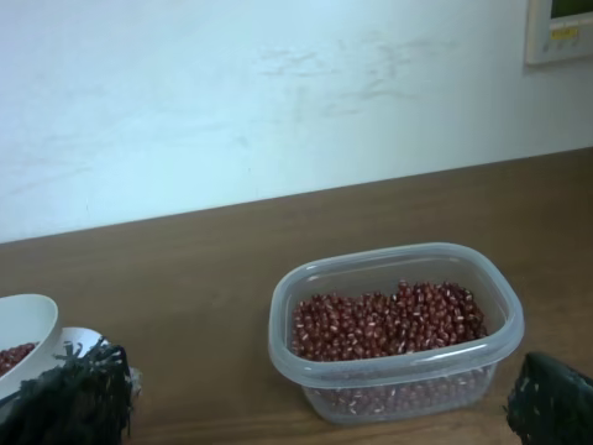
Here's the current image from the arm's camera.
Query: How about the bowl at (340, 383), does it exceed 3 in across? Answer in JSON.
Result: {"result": true}
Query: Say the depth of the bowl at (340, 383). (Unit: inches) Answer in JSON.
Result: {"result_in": 8.8}
